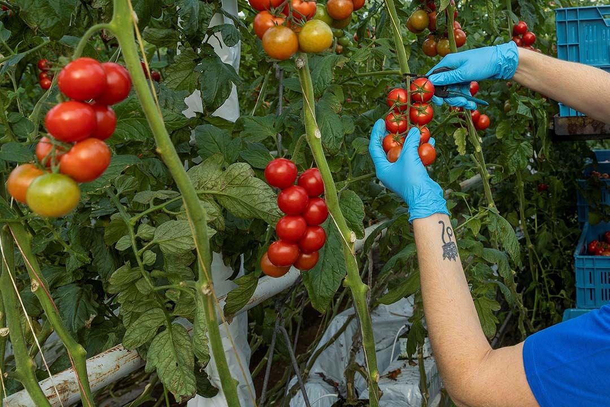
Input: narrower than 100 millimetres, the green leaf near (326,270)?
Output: Yes.
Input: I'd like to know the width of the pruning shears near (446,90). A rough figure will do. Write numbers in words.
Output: Forty-nine millimetres.
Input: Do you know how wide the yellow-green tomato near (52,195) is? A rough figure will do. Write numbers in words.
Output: Forty-seven millimetres.
